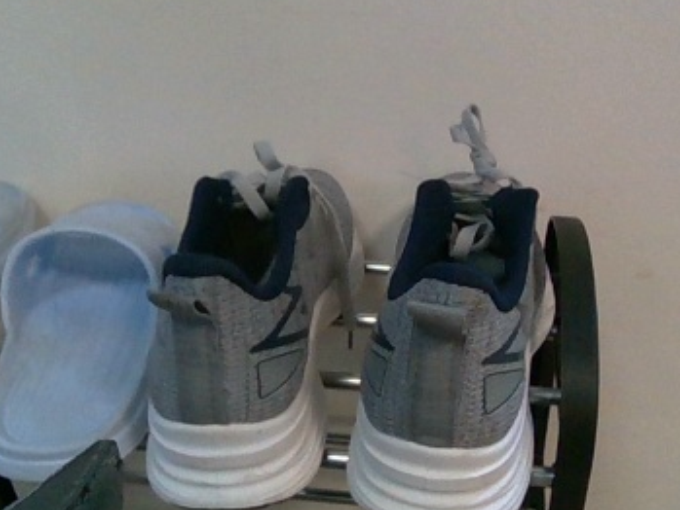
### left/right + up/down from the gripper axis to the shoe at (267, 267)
You'd move 6.5 centimetres to the left and 10.9 centimetres down.

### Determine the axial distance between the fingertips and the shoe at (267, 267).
Approximately 26.0 centimetres.

